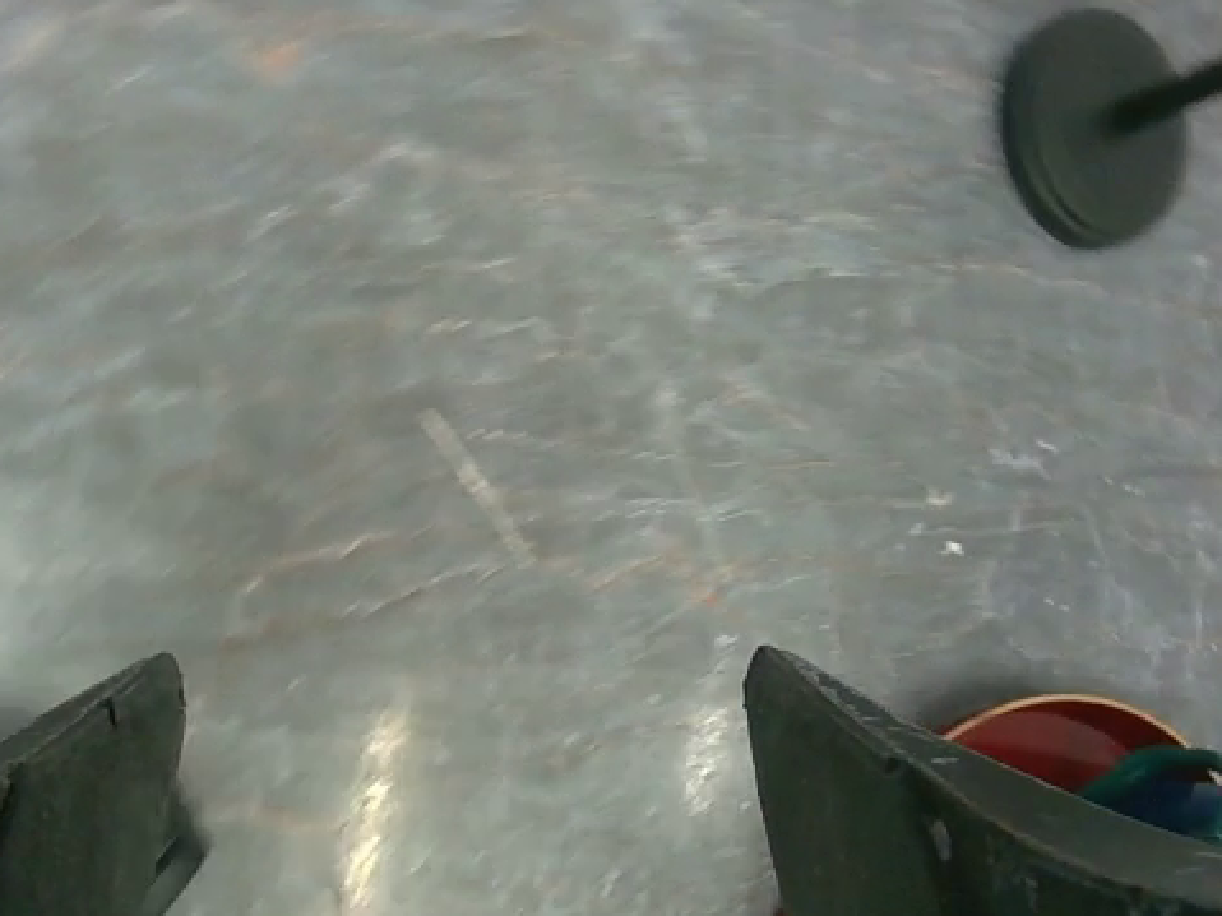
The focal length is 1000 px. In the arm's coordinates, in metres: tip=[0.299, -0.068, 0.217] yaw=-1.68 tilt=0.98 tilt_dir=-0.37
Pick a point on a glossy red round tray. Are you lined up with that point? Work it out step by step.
Glossy red round tray: at (1060, 741)
Going straight down, the gripper lands at: (261, 643)
Error right in the picture ~ 0.371 m
Error up in the picture ~ -0.053 m
Picture right, in the arm's axes = (cos(yaw), sin(yaw)) = (cos(-1.68), sin(-1.68)) = (-0.109, -0.994)
Picture up, in the arm's axes = (-sin(yaw), cos(yaw)) = (0.994, -0.109)
Move = error right * picture right + error up * picture up = 0.371 * (-0.109, -0.994) + (-0.053) * (0.994, -0.109) = (-0.093, -0.363) m
Target = tip + move = (0.299, -0.068) + (-0.093, -0.363) = (0.206, -0.431) m
Distance to move = sqrt((-0.093)**2 + (-0.363)**2) = 0.375 m
Lined up (within 0.02 m)? 0.375 >= 0.02, so no
